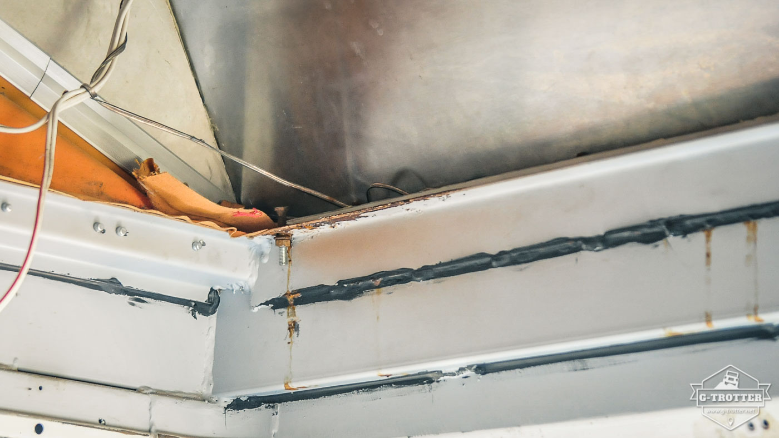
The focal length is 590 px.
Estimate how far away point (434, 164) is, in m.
0.563
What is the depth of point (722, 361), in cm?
43.7
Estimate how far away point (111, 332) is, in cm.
52.8
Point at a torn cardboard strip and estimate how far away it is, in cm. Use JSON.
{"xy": [195, 203], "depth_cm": 55.3}
